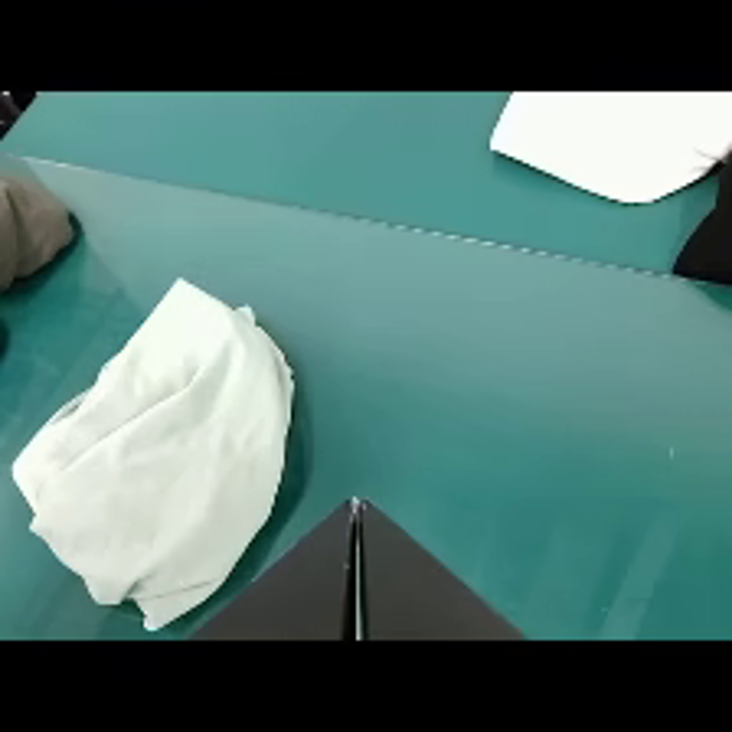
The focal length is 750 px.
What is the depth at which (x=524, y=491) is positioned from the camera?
1.702 ft

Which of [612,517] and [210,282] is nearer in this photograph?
[612,517]

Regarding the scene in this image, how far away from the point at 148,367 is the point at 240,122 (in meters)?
0.355

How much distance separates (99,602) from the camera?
0.532 metres

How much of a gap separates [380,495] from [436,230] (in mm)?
254

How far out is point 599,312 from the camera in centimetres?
57.5

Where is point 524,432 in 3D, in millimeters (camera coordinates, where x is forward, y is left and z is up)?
(541, -149, -19)

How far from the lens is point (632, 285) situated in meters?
0.580

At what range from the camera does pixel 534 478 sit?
52.2cm

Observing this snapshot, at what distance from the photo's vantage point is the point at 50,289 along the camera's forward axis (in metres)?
0.749

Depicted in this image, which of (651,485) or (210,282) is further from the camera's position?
(210,282)

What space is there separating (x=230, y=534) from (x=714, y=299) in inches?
15.50

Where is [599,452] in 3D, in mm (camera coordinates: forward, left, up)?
(519, -195, -32)

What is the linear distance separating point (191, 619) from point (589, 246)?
0.426 metres

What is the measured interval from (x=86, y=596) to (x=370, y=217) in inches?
15.99

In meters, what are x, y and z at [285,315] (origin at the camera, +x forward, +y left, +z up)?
(0.654, 0.028, 0.080)

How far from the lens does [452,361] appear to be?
1.927ft

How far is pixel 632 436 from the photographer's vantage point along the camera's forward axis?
51.9cm

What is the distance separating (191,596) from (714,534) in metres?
0.346

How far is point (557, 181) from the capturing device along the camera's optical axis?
651 millimetres
